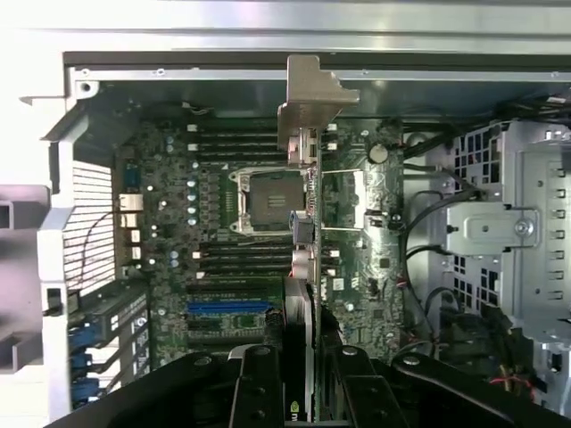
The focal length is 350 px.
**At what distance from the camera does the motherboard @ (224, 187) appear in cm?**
38.5 centimeters

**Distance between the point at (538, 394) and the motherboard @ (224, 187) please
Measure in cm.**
36.8 centimeters

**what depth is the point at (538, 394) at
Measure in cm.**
32.6 centimeters

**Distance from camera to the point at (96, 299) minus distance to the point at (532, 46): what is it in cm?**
-10.4 centimeters

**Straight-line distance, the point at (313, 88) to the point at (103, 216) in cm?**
27.8 centimeters

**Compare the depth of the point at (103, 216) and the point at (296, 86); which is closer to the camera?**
The point at (296, 86)

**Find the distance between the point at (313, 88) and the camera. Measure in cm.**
11.7 centimeters

